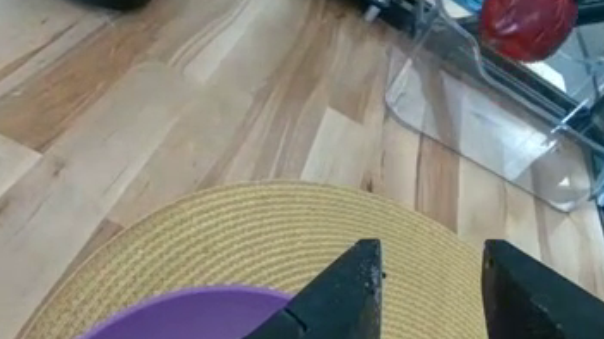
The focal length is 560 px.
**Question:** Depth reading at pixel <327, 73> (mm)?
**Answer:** 506

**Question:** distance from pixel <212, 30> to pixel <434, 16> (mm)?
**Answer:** 203

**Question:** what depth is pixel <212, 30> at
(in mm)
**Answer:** 470

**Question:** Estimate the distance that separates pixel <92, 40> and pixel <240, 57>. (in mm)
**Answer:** 110

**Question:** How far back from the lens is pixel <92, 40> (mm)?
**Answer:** 400

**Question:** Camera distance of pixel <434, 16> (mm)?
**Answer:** 514

